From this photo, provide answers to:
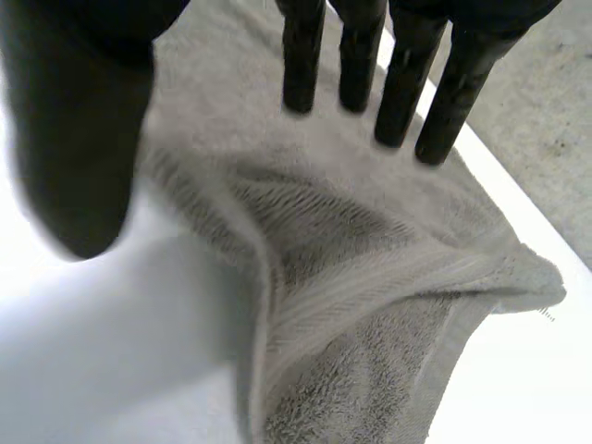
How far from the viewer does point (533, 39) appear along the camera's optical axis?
523 millimetres

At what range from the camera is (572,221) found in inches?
20.91

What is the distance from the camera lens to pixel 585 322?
16.39 inches

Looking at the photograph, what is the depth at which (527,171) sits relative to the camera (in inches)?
21.97

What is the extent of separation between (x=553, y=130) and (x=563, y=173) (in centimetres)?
6.4

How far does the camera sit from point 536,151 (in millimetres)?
546

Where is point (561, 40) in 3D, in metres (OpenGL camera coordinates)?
(0.374, 0.249, -0.502)

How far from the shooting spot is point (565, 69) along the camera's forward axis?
0.51 meters

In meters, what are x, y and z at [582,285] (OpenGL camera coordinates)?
(0.381, -0.088, -0.475)

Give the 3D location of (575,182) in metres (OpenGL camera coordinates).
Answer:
(0.408, 0.052, -0.520)

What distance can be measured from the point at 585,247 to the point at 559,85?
0.24 m

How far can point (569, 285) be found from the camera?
454 mm

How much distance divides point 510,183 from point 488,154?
5.6 cm

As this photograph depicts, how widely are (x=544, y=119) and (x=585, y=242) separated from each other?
0.19 m

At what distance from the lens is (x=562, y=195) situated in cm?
53.3

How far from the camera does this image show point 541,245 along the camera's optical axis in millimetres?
480
